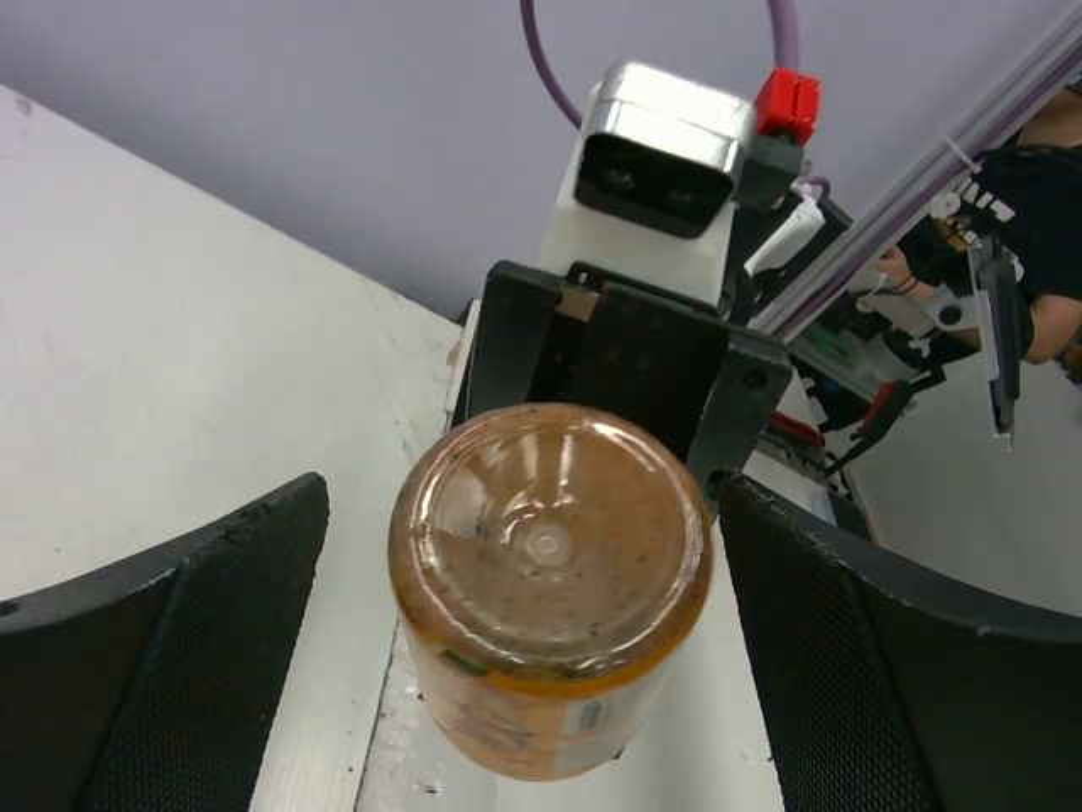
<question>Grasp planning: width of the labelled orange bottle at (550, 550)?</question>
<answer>0.055 metres</answer>
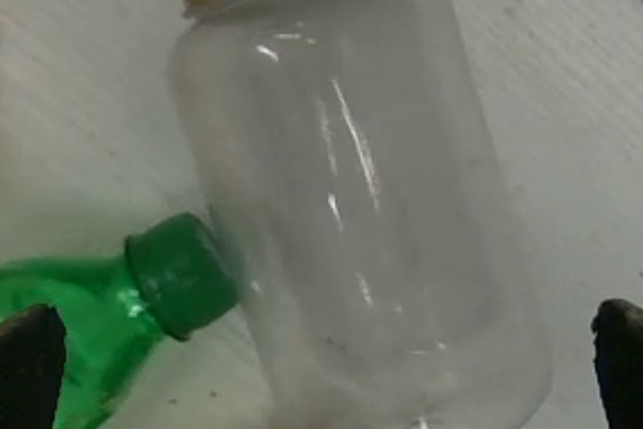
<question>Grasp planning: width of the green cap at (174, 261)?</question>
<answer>0.022 metres</answer>
